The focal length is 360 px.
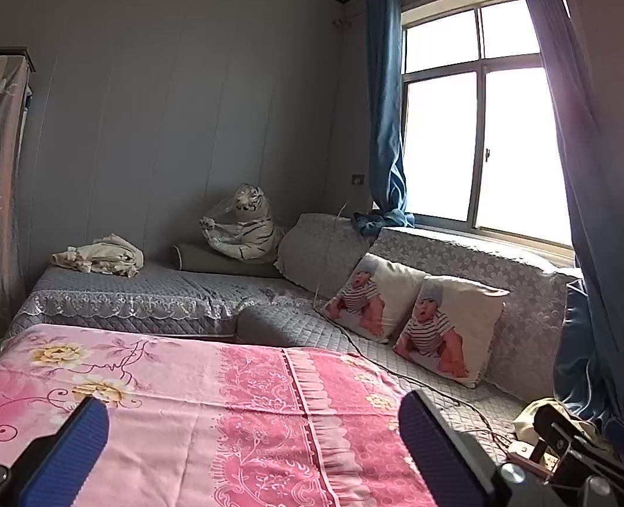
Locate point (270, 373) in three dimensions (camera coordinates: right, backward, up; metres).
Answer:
(-0.072, -0.623, -0.215)

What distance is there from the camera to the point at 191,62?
7.396ft

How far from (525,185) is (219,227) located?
1895 mm

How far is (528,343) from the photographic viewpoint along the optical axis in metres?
1.128

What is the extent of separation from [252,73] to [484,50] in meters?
1.691

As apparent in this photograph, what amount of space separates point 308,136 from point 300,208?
605 millimetres

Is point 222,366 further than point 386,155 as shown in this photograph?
No

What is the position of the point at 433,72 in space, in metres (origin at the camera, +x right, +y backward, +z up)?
(0.891, -2.242, 1.280)

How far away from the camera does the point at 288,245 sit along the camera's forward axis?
2.518 m

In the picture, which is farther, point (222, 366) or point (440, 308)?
point (440, 308)

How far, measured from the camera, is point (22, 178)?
5.675ft

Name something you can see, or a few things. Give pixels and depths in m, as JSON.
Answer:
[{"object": "pink flowered cloth", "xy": [194, 456], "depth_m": 0.363}]

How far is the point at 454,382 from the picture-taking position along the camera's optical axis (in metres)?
1.136

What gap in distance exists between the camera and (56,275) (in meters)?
1.432

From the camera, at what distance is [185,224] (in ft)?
7.883

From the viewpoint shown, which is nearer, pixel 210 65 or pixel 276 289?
pixel 276 289

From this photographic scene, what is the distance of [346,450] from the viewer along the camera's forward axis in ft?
1.419

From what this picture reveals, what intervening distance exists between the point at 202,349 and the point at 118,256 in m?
1.379
